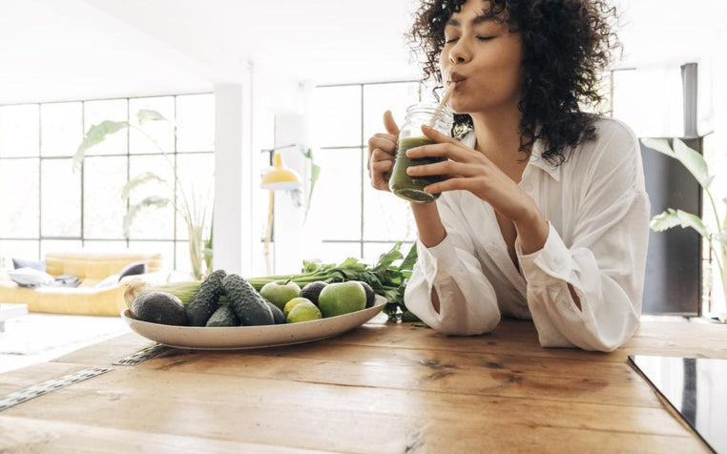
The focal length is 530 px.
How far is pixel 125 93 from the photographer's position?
8463mm

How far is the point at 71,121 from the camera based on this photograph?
901cm

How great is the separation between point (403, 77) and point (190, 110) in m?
3.44

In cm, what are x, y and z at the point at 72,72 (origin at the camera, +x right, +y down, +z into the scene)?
(-393, -209, 730)

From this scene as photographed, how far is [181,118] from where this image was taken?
333 inches

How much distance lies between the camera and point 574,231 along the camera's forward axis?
1124 mm

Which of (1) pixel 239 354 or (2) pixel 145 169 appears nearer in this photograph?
(1) pixel 239 354

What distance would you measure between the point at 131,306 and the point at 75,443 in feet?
1.77

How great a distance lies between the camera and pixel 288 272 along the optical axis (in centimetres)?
733

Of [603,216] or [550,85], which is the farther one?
[550,85]

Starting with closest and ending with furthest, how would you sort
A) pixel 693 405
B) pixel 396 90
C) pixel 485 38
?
1. pixel 693 405
2. pixel 485 38
3. pixel 396 90

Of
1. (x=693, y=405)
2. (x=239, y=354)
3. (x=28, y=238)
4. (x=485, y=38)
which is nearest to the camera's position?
(x=693, y=405)

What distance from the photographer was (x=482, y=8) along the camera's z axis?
47.3 inches

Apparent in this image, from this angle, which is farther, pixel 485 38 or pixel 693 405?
pixel 485 38

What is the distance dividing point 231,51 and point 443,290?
5613mm

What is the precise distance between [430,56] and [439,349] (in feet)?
3.22

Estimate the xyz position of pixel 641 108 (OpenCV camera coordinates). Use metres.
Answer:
(3.58, -1.53, 6.69)

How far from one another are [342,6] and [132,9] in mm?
1803

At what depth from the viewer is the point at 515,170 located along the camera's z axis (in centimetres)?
138

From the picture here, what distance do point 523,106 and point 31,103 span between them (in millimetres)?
9945

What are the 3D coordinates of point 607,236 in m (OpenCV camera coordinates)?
(0.49, 0.02, 1.04)

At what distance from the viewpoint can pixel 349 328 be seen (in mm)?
1068

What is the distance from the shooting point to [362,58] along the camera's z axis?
21.3 ft
